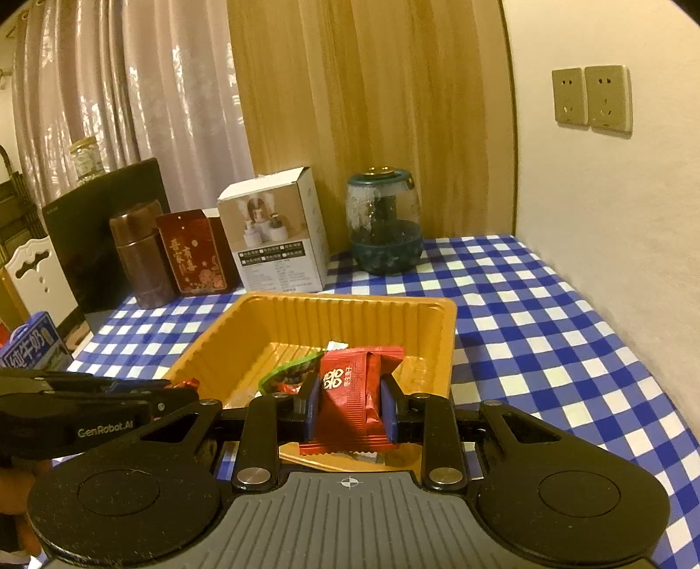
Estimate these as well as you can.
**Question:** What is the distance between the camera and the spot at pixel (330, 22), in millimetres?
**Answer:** 412 mm

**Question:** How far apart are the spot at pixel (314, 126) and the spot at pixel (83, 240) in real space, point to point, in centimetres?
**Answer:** 73 cm

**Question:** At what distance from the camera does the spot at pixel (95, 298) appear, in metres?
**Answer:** 0.78 m

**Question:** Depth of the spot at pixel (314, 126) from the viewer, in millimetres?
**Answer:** 519 mm

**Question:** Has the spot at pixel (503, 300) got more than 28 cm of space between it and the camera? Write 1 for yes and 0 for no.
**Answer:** 1

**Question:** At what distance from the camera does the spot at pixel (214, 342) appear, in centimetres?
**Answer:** 36 cm

